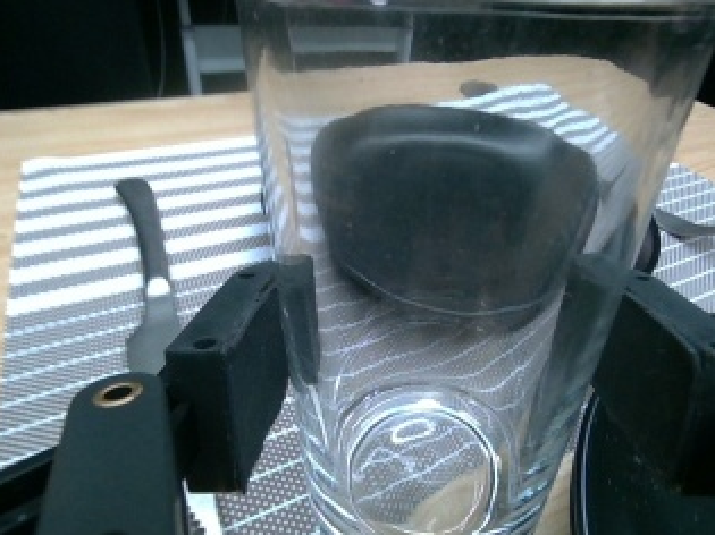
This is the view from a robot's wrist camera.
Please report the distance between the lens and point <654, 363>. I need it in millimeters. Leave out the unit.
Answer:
68
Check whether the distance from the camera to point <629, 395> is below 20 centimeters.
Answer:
Yes
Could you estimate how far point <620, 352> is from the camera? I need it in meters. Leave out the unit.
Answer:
0.078
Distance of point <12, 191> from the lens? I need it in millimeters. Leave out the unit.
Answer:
297
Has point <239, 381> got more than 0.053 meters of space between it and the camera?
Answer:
Yes
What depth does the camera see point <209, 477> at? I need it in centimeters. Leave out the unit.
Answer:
7.6
